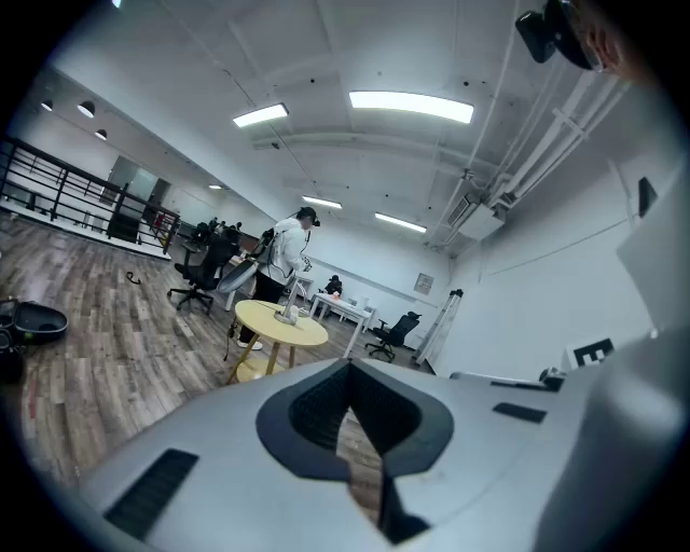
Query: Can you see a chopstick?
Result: No
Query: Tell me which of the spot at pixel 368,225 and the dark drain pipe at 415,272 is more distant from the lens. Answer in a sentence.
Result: This image doesn't seem to have a dark drain pipe in it.
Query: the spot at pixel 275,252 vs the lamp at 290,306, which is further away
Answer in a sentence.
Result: Of the spot at pixel 275,252 and the lamp at 290,306, the one with the larger depth is the spot at pixel 275,252.
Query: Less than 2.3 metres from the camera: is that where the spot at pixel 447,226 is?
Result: No
